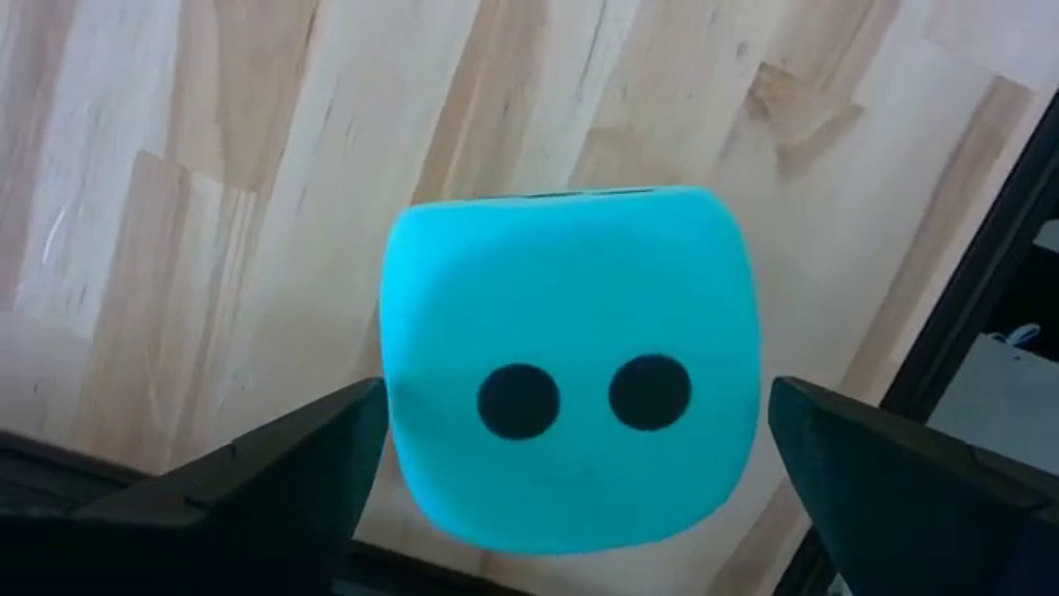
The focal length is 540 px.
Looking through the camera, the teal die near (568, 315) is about 10.0 centimetres away.
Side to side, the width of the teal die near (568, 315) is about 7.1 centimetres.
